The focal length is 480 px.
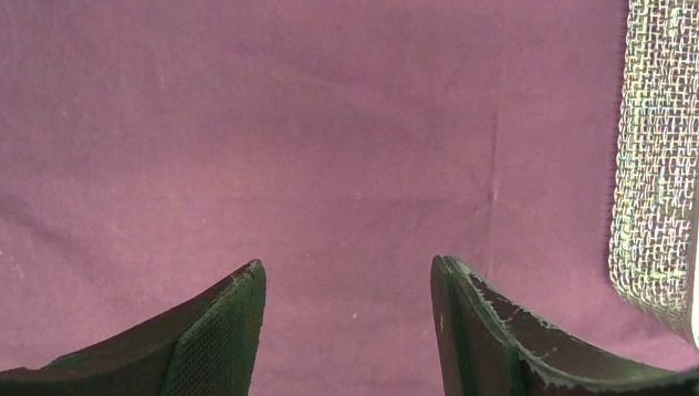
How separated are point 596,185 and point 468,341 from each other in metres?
0.217

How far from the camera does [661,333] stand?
302 mm

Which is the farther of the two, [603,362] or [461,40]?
[461,40]

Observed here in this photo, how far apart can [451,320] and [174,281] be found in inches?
6.12

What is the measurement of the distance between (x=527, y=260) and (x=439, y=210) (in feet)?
0.212

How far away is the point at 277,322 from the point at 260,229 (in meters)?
0.049

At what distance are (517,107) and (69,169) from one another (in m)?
0.218

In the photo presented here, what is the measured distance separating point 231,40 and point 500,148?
14.8 cm

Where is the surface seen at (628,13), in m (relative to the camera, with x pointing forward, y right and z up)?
(0.256, 0.159, 0.105)

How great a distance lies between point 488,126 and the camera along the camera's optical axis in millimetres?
250

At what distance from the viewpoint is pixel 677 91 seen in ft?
0.733

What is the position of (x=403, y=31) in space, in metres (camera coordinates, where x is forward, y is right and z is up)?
(0.231, 0.027, 0.082)

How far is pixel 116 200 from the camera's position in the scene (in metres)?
0.215

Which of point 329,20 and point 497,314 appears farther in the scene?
point 329,20

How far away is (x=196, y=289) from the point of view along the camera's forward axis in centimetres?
23.0

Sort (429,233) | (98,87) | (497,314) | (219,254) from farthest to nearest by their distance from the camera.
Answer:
1. (429,233)
2. (219,254)
3. (98,87)
4. (497,314)

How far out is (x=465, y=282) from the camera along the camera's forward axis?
11.5 cm

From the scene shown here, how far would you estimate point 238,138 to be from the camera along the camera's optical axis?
0.730 ft

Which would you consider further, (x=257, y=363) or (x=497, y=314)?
(x=257, y=363)

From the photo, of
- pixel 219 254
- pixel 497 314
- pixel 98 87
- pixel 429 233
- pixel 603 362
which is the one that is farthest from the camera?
pixel 429 233

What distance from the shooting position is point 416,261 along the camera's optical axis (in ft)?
0.834

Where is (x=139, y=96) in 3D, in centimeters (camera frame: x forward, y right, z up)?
(21.0, -9.0, 4.4)

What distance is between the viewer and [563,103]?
259 mm
